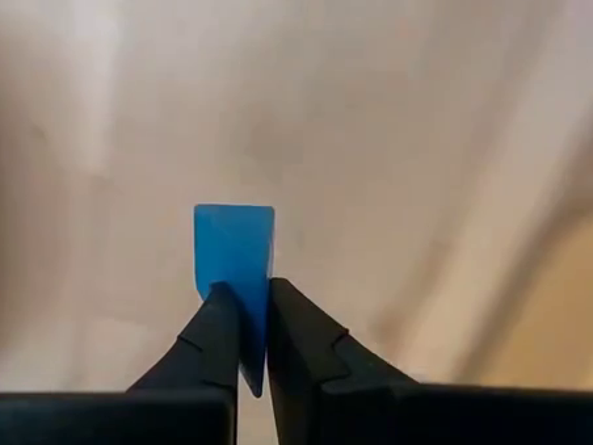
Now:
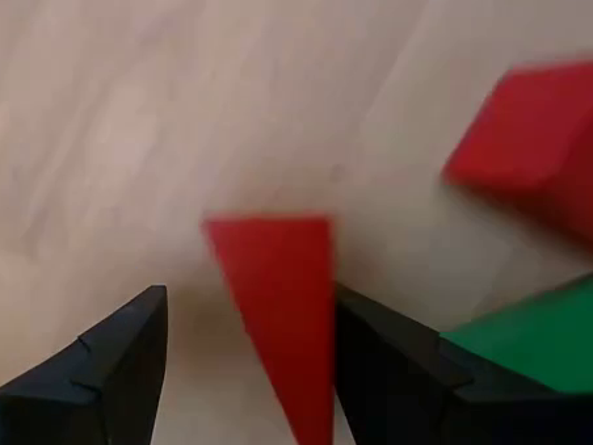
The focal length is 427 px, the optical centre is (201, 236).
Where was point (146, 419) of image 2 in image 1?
on the gripper
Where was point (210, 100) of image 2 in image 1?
out of view
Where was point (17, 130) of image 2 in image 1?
out of view
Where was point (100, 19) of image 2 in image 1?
out of view
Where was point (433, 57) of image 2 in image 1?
out of view
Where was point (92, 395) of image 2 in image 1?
on the gripper
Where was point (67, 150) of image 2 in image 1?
out of view
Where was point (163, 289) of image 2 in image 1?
on the gripper
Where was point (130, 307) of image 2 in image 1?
on the gripper
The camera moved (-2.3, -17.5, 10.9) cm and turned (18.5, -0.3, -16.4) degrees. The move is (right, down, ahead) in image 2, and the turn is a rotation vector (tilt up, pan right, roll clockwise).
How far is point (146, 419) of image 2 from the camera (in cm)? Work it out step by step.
In image 1: it moves with the camera, so can't triangulate
Depth ≈ 8.5 cm
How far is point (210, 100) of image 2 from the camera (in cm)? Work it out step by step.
In image 1: out of view, so can't triangulate
Depth ≈ 11.4 cm
